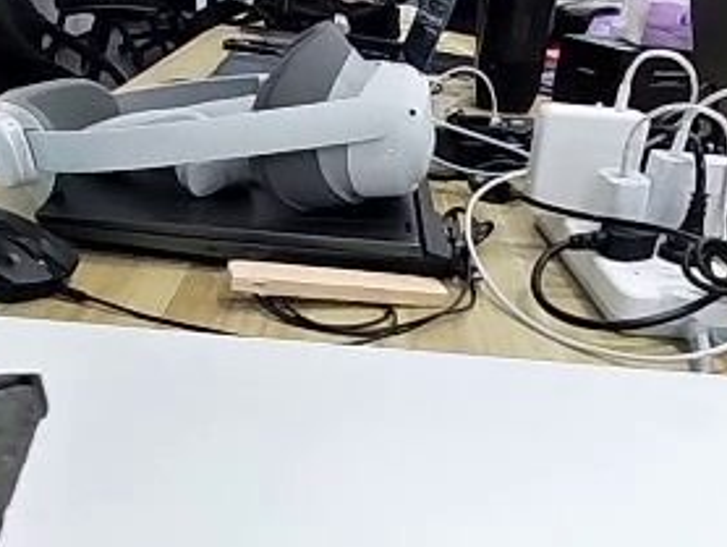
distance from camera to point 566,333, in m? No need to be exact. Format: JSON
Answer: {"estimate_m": 0.49}
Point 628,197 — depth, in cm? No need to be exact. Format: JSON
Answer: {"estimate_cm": 54}
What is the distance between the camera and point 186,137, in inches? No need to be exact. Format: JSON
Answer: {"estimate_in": 20}
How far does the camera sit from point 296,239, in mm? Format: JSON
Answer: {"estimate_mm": 520}
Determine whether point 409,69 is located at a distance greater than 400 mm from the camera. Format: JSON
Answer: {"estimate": true}
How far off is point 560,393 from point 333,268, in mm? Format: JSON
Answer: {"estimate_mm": 186}
